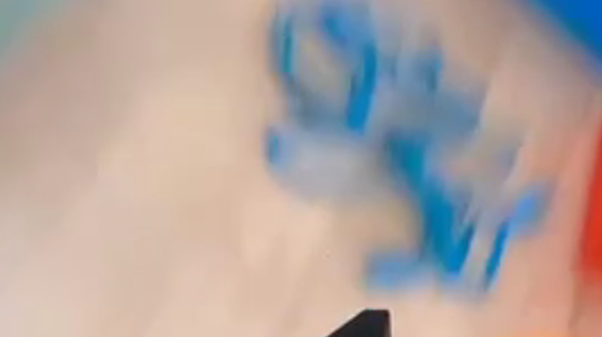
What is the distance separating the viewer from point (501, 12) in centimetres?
42.6

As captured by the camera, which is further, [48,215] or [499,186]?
[499,186]

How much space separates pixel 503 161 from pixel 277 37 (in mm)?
136

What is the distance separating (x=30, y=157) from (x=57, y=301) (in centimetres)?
5.7

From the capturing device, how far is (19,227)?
28.7 cm

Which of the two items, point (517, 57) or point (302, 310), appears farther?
point (517, 57)

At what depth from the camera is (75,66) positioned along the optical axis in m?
0.317

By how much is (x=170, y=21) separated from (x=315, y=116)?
0.076m

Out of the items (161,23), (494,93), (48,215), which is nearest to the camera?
(48,215)

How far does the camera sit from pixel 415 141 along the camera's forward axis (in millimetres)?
369

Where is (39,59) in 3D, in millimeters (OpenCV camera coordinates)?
(-100, -42, 313)

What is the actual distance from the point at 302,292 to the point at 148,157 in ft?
0.278

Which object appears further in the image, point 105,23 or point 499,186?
point 499,186

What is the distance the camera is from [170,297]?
0.976ft

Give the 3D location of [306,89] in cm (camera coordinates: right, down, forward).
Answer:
(0.4, -3.7, 35.6)

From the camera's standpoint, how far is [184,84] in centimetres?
33.3

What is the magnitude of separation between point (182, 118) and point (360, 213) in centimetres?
9.0

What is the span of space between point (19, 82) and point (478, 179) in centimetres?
21.5

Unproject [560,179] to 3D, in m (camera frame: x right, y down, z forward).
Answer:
(0.148, 0.006, 0.402)

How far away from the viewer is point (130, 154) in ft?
1.025

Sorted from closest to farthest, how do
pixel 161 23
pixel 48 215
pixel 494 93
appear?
pixel 48 215 < pixel 161 23 < pixel 494 93

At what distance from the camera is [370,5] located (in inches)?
15.31

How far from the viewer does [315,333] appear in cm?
31.4
